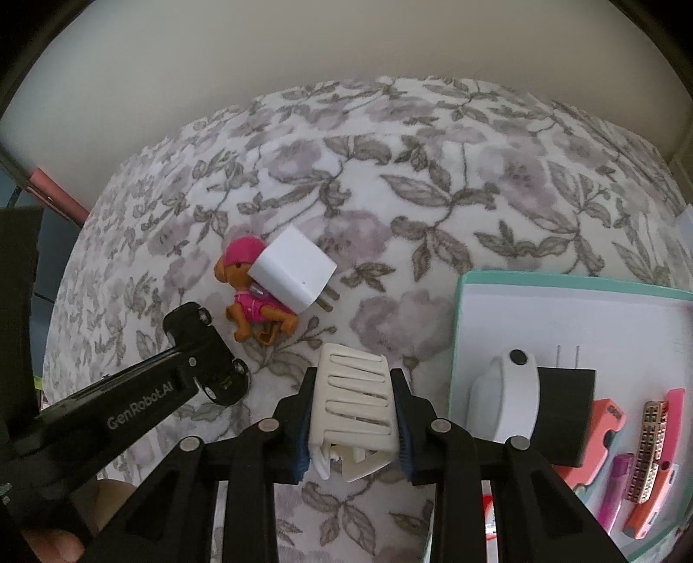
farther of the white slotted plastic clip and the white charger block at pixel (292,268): the white charger block
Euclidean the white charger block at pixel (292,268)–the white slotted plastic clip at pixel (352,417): 4 inches
